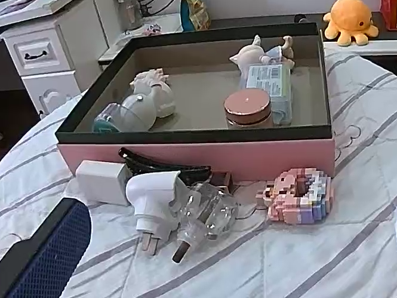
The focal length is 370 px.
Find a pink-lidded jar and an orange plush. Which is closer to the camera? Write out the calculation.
Pink-lidded jar: pixel (247, 109), depth: about 34.2 cm
Orange plush: pixel (348, 21), depth: about 119.9 cm
Compare the depths: 34.2 < 119.9
Closer to the camera: pink-lidded jar
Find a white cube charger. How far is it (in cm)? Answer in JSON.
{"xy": [99, 181], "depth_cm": 32.5}
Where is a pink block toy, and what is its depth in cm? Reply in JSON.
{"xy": [300, 194], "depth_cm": 30.6}
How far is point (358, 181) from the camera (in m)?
0.31
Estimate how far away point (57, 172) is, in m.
0.38
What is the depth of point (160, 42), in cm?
53.5
